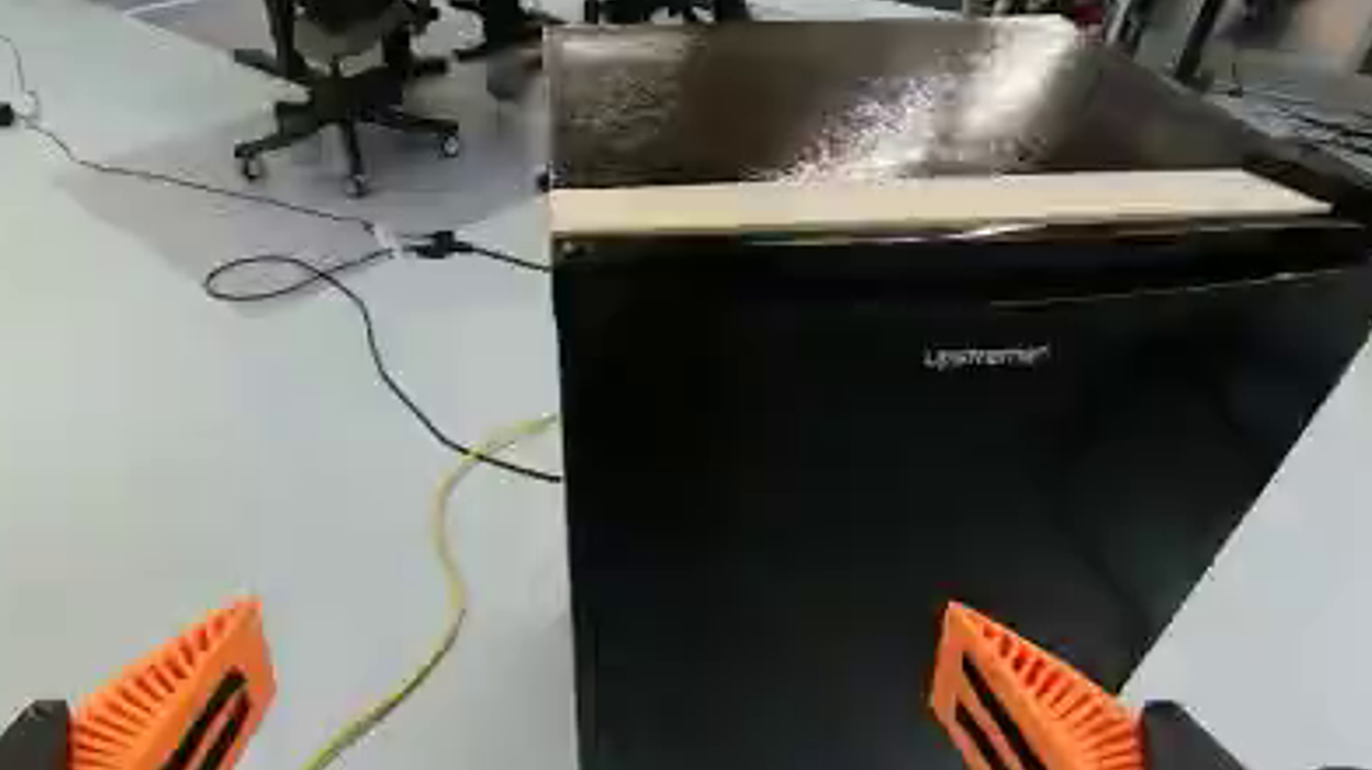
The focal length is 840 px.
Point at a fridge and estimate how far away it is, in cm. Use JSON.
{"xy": [887, 516], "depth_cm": 53.2}
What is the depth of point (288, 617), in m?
1.210
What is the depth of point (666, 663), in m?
0.627
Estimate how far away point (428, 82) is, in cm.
308.4
